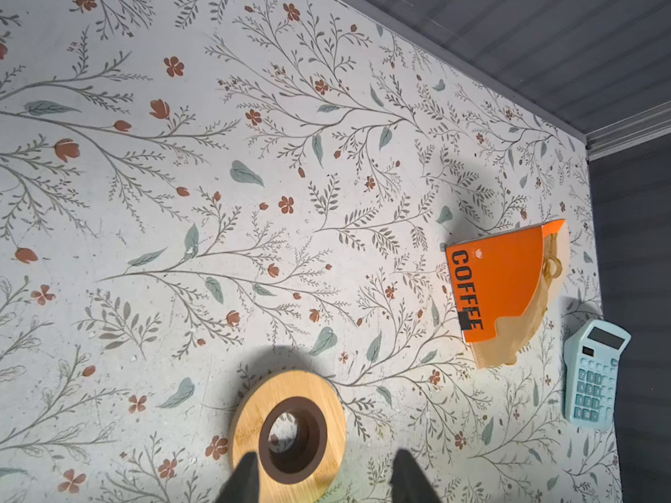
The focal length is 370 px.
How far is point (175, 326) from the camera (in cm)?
28.3
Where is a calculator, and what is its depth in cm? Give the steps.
Position in the image: (594, 347)
Endpoints: (580, 425), (601, 320)
Apparent span = sqrt((601 - 580)^2 + (425 - 320)^2) = 107 px
Real span: about 14.7 cm
Depth = focal length * real span / apparent span = 370 * 14.7 / 107 = 50.8 cm
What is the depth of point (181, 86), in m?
0.310
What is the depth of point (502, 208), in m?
0.525
